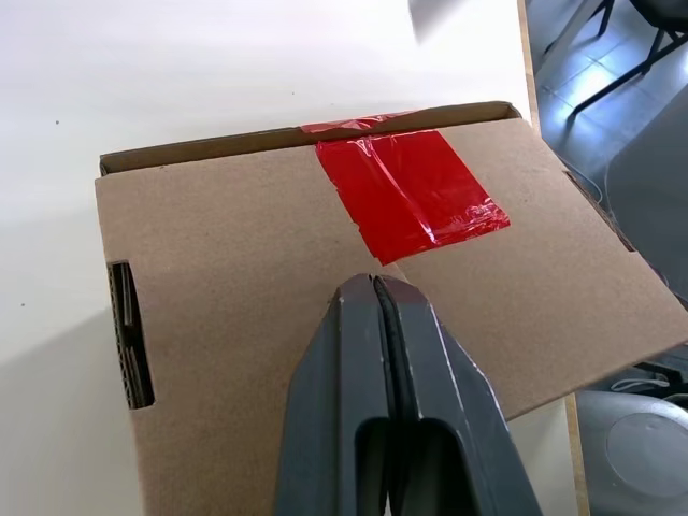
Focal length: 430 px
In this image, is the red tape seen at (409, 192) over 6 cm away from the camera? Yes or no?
Yes.
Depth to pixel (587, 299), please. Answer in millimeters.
Around 118 mm.
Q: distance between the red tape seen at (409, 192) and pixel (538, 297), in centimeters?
Around 4.8 cm.
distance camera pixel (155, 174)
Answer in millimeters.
Around 118 mm.
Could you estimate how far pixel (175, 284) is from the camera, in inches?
Around 4.0 in.
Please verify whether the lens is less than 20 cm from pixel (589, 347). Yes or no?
Yes.
